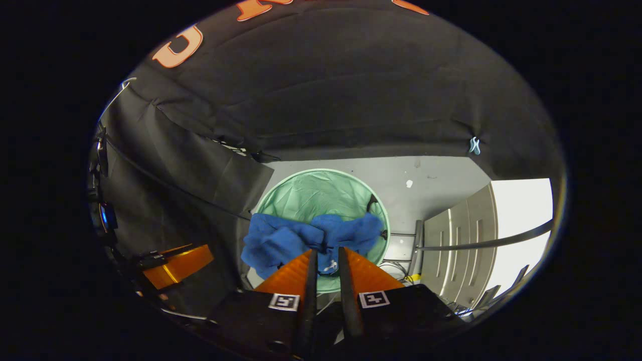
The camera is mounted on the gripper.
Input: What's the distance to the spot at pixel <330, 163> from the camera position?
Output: 1.170 m
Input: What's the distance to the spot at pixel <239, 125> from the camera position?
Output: 0.755 m
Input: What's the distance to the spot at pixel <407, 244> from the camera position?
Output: 0.763 m
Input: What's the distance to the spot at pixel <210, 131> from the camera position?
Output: 0.755 m
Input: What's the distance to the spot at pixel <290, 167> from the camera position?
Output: 1.242 m
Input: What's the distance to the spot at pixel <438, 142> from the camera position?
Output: 0.879 m
